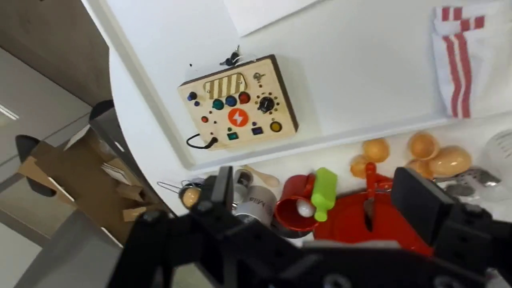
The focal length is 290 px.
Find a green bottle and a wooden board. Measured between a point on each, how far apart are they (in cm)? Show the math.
Green bottle: at (324, 189), depth ≈ 54.2 cm
Wooden board: at (238, 116), depth ≈ 55.3 cm
Gap across the image ≈ 21.0 cm
Depth gap = 55.3 − 54.2 = 1.1 cm
Straight-line distance = √(gap across the image² + depth gap²) = √(21.0² + 1.1²) = 21.0 cm
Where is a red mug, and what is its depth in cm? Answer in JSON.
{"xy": [291, 189], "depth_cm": 58.4}
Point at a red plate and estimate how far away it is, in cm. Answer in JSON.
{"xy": [344, 228], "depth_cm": 55.8}
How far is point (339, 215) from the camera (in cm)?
58.1
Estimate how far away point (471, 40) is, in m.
0.39
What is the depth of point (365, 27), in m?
0.45
